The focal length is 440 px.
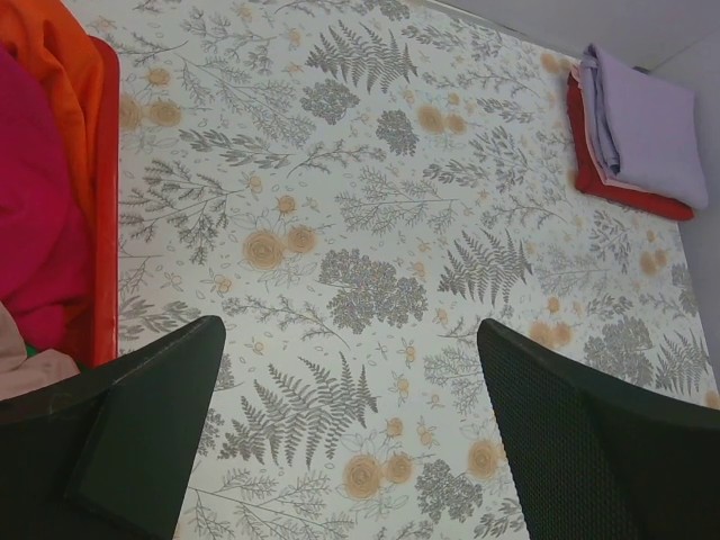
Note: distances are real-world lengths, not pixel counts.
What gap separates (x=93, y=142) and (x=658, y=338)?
0.761 m

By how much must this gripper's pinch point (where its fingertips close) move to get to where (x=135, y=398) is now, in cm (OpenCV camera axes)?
(-4.4, 0.8, -5.8)

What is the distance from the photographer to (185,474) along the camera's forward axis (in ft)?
0.391

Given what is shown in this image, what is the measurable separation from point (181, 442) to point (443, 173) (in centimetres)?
49.4

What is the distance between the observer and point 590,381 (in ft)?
0.295

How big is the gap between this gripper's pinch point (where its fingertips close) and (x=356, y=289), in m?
0.313

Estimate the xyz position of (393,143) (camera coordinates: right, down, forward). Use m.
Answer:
(0.050, -0.156, 0.528)

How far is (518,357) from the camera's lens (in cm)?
11.3

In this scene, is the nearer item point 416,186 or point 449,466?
point 449,466

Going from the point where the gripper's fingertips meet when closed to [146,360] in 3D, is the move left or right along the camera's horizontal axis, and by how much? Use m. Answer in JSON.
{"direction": "left", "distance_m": 0.046}

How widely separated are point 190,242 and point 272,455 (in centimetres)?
20.5

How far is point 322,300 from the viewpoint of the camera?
17.45 inches

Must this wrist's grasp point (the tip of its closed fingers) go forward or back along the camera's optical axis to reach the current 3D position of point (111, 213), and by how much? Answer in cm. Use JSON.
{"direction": "forward", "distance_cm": 15.8}

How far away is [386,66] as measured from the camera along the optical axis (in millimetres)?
552

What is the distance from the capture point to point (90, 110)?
0.313 m

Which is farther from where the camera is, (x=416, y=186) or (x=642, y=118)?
(x=642, y=118)

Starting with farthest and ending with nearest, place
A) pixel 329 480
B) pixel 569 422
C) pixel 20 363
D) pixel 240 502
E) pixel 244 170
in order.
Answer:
pixel 244 170 → pixel 329 480 → pixel 240 502 → pixel 20 363 → pixel 569 422

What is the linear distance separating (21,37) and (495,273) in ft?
1.632

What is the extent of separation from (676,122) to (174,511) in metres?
0.899

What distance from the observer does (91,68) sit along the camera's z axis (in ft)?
1.010

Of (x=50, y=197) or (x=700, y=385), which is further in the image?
(x=700, y=385)

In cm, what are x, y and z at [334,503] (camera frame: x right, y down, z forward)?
(-1.5, 21.0, 40.3)

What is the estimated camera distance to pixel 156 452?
0.333 ft

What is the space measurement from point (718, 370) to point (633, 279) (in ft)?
0.730

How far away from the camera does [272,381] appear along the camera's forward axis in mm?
405

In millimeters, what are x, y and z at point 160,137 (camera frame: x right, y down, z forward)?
(-179, -128, 411)

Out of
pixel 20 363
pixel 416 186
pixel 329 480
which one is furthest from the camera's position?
pixel 416 186
